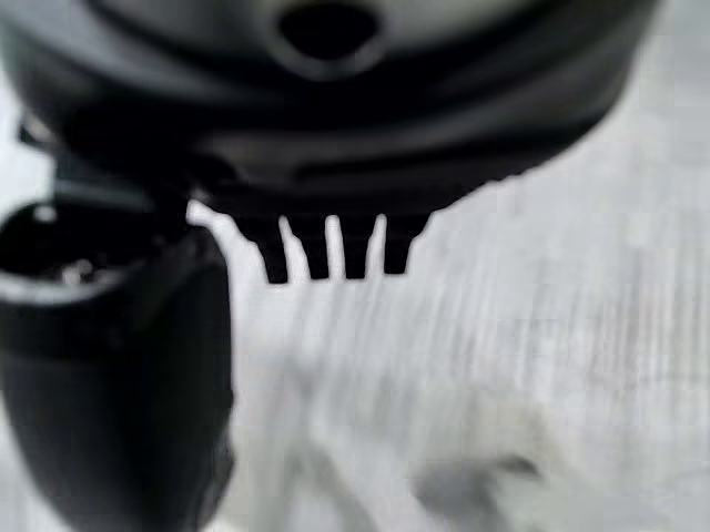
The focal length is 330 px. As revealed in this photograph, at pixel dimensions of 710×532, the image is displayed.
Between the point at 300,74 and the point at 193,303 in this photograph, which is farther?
the point at 193,303

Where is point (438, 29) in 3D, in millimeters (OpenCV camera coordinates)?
(11, -33, 44)

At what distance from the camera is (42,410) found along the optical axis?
64 millimetres

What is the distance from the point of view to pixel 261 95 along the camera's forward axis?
0.147ft

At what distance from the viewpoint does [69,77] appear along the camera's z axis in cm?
4.4

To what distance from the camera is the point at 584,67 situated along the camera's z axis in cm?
5.7

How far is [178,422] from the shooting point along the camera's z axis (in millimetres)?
74

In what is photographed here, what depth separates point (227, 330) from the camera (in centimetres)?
8.6

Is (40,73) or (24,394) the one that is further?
(24,394)

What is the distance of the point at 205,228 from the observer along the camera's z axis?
0.074 m

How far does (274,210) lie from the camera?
72 millimetres

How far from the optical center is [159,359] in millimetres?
65

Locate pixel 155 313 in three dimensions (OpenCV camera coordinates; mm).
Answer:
(-37, 7, 62)

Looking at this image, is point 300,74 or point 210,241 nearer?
point 300,74

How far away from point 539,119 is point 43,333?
0.097 m

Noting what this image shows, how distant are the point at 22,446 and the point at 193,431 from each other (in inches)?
1.20

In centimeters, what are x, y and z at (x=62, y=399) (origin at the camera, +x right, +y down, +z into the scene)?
(-5.9, 2.5, 6.7)

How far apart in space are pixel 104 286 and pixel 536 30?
8.3cm

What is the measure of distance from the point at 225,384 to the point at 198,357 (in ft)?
0.058
